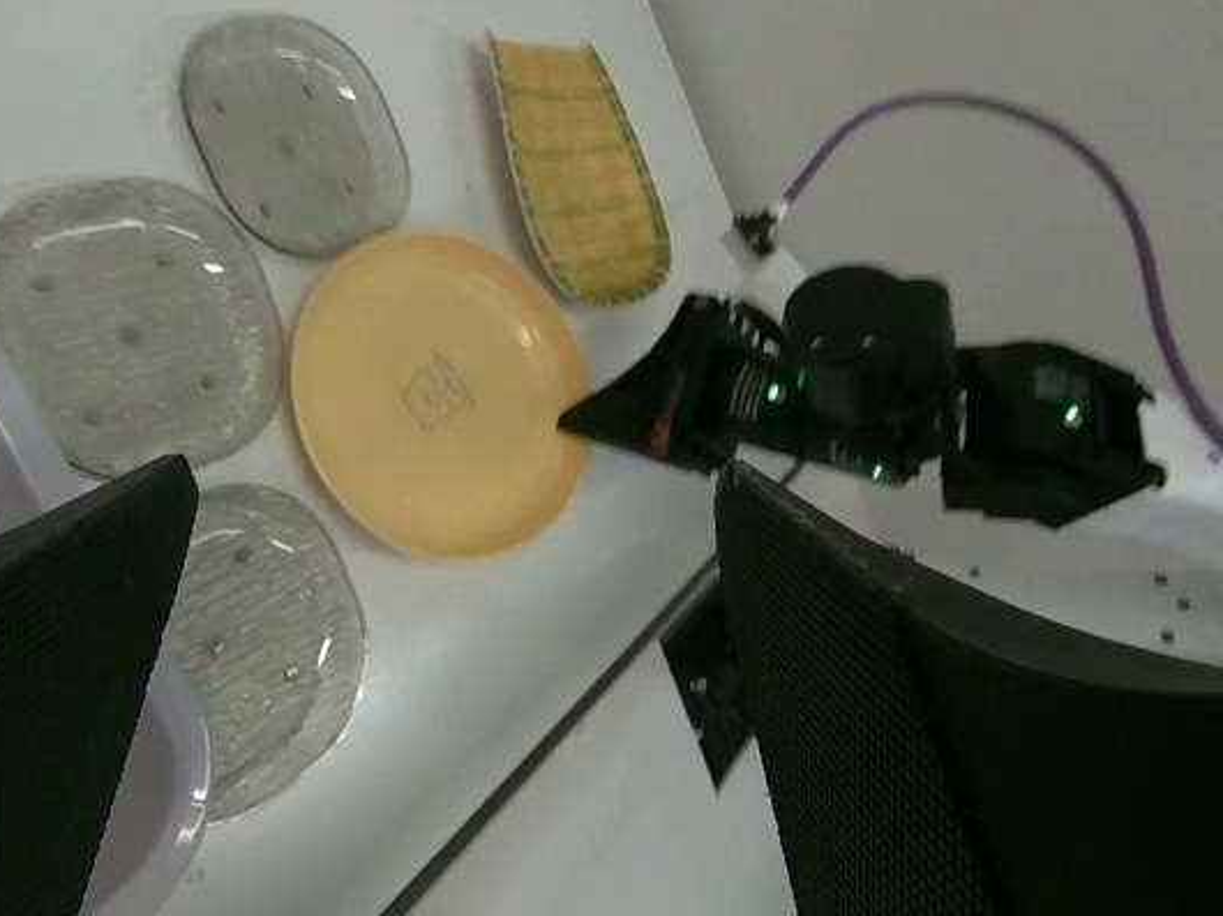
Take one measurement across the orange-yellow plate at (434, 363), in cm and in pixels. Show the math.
True size ≈ 19.9 cm
Edge pixels: (439, 234), (439, 554)
Size in the image = 554 - 234 = 320 px
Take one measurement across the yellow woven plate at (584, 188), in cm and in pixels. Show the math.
True size ≈ 20.6 cm
Edge pixels: (537, 46), (623, 302)
Size in the image = sqrt((623 - 537)^2 + (302 - 46)^2) = 270 px
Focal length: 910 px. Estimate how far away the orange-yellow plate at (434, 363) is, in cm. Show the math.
Depth = focal length * true size / size in the image = 910 * 19.9 / 320 = 56.6 cm
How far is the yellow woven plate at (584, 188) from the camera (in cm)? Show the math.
Depth = focal length * true size / size in the image = 910 * 20.6 / 270 = 69.4 cm
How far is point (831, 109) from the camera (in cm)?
82.4
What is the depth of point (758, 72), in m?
0.852
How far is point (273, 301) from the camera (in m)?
0.499
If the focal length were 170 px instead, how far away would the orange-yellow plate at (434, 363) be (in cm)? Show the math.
Depth = focal length * true size / size in the image = 170 * 19.9 / 320 = 10.6 cm
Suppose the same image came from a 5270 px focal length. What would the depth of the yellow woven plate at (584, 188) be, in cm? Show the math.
Depth = focal length * true size / size in the image = 5270 * 20.6 / 270 = 402.1 cm
